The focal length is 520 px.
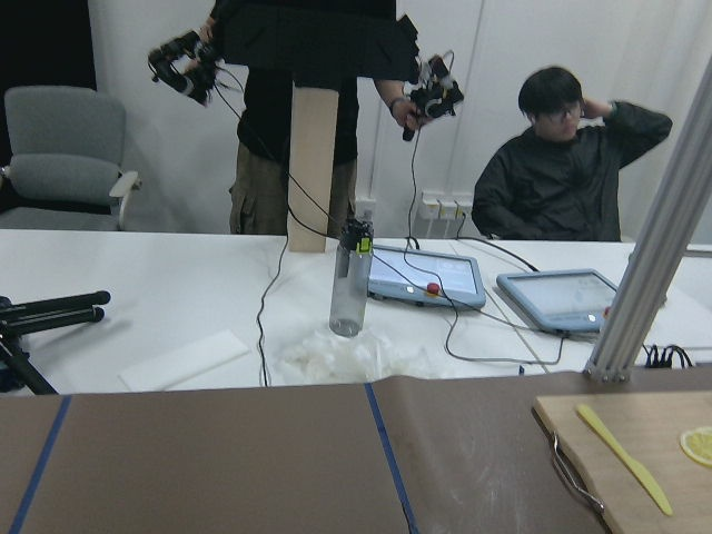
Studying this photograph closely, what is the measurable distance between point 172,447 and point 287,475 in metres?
0.142

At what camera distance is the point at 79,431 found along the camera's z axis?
2.036 feet

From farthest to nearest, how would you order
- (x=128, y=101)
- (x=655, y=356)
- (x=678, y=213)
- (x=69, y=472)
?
(x=128, y=101)
(x=655, y=356)
(x=678, y=213)
(x=69, y=472)

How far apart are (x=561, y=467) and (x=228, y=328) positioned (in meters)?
0.629

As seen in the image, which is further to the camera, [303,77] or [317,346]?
[303,77]

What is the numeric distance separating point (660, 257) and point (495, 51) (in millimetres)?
2068

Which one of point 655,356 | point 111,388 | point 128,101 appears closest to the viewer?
point 111,388

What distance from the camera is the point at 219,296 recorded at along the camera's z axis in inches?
43.24

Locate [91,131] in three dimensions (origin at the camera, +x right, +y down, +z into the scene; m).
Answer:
(-1.026, -0.536, 2.001)

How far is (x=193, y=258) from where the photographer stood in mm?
1220

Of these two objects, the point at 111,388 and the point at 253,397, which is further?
the point at 111,388

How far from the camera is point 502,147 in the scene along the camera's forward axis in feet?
6.530

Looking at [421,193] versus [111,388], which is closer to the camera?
[111,388]

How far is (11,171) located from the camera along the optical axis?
1.964 metres

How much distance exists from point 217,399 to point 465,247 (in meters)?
0.926

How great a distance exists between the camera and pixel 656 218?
699 millimetres

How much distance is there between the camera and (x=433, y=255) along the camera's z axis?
4.302 ft

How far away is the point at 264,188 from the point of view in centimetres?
160.7

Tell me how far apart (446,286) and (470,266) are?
12.9cm

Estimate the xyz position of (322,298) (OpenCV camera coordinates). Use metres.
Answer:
(-0.076, 0.063, 1.138)

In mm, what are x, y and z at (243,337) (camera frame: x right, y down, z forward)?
(-216, 128, 983)

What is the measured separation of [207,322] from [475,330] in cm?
55.2

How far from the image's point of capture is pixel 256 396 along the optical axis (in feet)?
2.314
